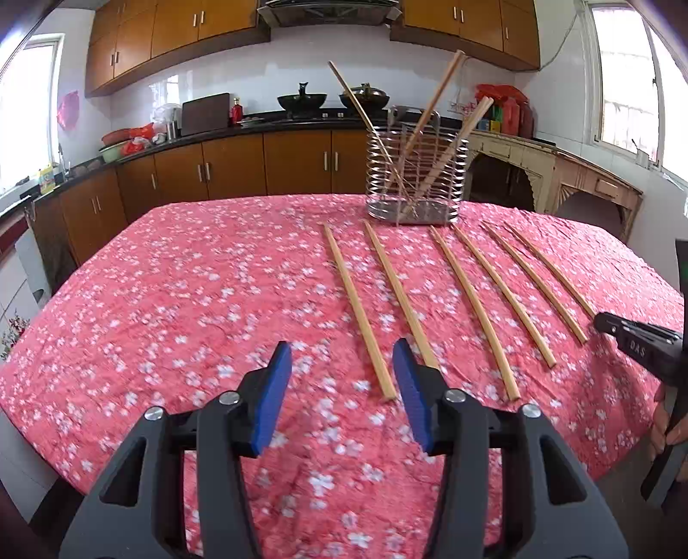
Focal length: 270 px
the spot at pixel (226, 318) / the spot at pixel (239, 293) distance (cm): 3.2
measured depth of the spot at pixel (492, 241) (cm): 32.4
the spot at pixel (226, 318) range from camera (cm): 19.1
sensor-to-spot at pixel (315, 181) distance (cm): 138.2
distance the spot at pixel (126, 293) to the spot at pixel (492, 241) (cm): 45.3
